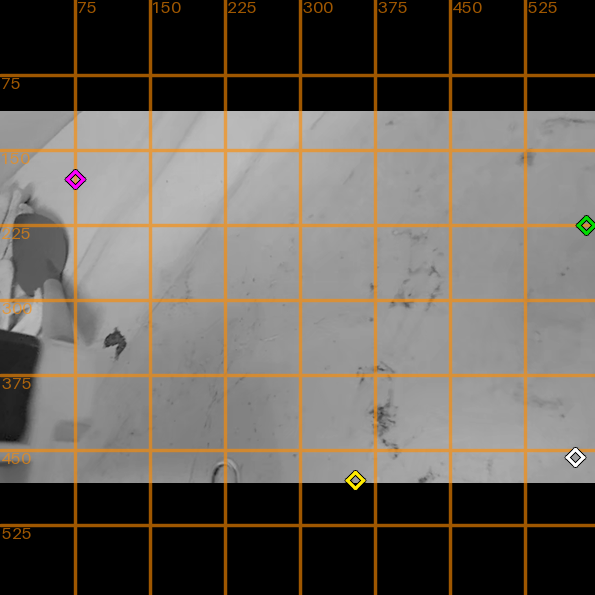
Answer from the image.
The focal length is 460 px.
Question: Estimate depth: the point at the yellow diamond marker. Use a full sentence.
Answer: As far as I can tell, the point at the yellow diamond marker is 238 mm from the camera.

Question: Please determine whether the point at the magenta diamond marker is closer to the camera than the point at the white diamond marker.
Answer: No

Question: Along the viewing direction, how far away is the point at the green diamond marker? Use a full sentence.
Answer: From the lens, the point at the green diamond marker is about 217 mm away.

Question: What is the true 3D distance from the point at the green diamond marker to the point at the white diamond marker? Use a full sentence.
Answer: Taking depth into account, the point at the green diamond marker and the point at the white diamond marker are 96 mm apart.

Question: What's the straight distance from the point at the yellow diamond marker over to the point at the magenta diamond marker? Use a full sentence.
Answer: Between the point at the yellow diamond marker and the point at the magenta diamond marker, the distance is 434 mm.

